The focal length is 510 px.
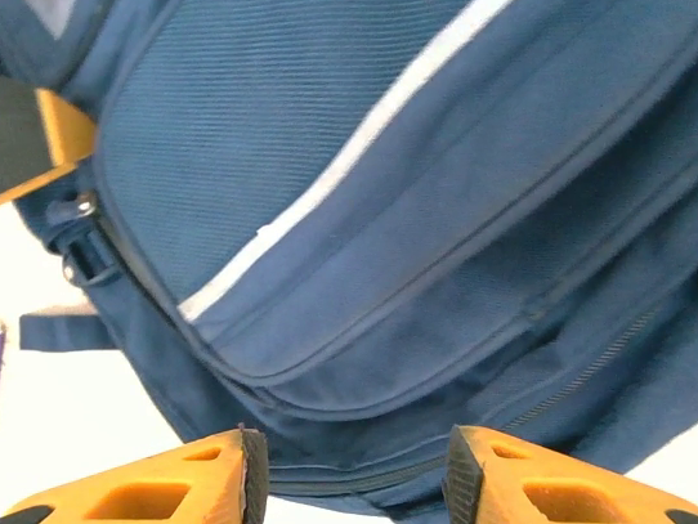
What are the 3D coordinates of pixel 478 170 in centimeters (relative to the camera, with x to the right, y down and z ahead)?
(4.3, -3.0, 16.9)

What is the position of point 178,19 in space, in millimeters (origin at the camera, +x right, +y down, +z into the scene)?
(-71, -101, 213)

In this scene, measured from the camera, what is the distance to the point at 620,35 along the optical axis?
5.98 inches

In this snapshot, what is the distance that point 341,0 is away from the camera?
0.608ft

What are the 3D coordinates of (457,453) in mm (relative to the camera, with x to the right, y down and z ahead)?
(19, 33, 87)

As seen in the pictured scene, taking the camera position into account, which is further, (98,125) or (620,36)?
(98,125)

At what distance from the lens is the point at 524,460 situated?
0.249ft

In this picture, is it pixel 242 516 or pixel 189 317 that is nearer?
pixel 242 516

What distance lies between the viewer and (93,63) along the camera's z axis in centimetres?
23.9

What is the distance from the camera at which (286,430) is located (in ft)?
0.727

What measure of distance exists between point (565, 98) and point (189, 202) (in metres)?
0.142

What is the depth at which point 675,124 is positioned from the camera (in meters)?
0.161

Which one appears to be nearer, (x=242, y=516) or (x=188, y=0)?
(x=242, y=516)

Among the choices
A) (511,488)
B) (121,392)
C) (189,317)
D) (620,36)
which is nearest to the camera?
(511,488)

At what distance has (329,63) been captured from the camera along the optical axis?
184 mm

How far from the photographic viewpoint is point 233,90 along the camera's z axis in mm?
198

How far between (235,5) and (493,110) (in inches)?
4.44

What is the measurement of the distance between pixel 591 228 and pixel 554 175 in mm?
25

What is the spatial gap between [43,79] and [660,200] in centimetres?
27.3

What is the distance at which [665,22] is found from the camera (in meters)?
0.149

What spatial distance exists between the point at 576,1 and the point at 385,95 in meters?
0.064

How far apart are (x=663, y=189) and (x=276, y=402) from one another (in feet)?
0.531

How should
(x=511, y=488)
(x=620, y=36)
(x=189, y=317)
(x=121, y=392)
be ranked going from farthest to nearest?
(x=121, y=392)
(x=189, y=317)
(x=620, y=36)
(x=511, y=488)
